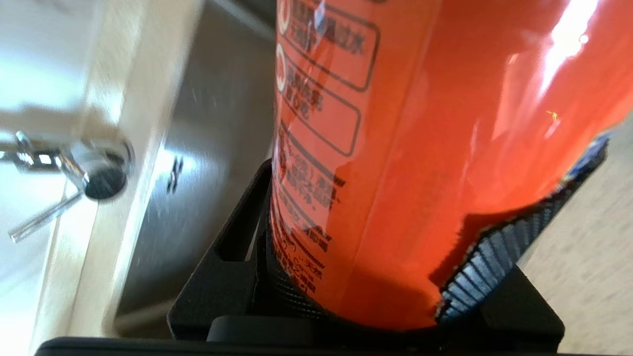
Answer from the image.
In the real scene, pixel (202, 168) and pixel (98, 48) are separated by 19.4 centimeters, point to point.
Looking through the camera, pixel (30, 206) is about 40.5 centimeters away.
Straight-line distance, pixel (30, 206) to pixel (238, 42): 34.1 centimeters.
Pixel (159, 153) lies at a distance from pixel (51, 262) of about 23.6 centimeters.
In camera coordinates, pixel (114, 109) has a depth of 42.9 centimeters.
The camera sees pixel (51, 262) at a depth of 45.1 centimeters.
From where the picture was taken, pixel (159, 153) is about 41.0 centimeters away.
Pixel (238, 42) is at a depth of 42.0 centimeters.
